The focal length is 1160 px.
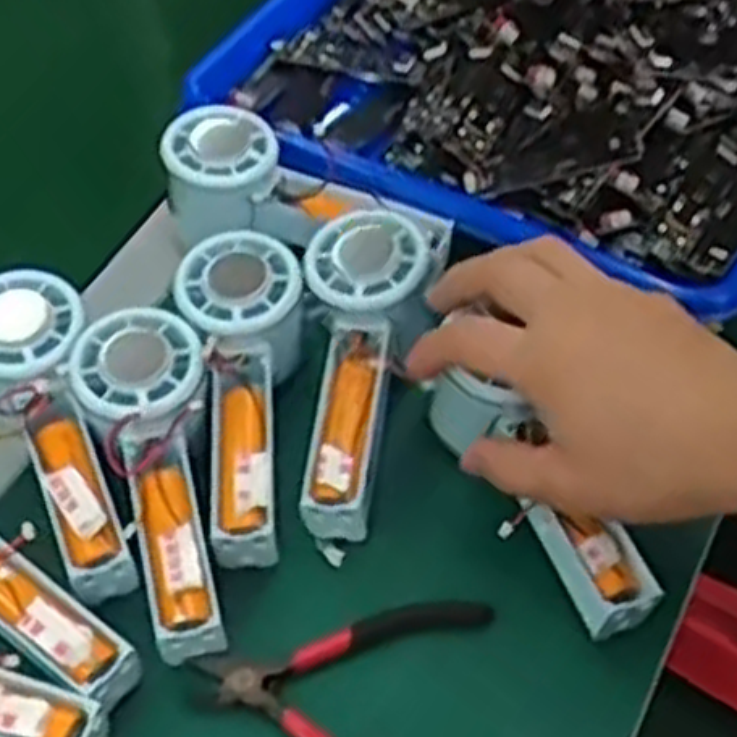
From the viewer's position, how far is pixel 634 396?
417 millimetres

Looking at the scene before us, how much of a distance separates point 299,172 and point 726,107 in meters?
0.232

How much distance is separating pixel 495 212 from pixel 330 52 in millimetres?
174

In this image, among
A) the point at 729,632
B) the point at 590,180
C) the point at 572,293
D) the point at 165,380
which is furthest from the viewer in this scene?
the point at 729,632

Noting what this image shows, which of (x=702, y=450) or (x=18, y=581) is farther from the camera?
(x=18, y=581)

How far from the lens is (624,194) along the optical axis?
59.2cm

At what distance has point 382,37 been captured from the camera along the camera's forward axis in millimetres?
715

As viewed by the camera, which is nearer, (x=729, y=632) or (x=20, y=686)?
(x=20, y=686)

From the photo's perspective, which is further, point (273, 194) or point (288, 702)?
point (273, 194)

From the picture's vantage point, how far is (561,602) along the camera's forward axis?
0.478m

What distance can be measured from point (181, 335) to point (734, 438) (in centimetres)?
24.1

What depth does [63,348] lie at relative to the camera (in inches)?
20.17

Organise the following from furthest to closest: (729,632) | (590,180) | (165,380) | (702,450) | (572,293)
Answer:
1. (729,632)
2. (590,180)
3. (165,380)
4. (572,293)
5. (702,450)

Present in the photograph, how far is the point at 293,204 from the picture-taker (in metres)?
0.596

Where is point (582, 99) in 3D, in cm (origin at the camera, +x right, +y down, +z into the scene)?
(11.8, -14.7, 64.5)

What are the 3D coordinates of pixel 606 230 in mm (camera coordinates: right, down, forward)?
(121, -70, 590)

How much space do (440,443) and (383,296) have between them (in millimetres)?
71

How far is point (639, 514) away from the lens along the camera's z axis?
1.426 feet

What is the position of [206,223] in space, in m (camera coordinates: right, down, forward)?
(-0.084, -0.074, 0.605)

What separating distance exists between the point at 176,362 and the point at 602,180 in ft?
0.787

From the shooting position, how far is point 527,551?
19.27 inches

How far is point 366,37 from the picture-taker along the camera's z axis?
0.714 m

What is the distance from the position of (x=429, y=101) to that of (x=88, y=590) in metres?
0.340
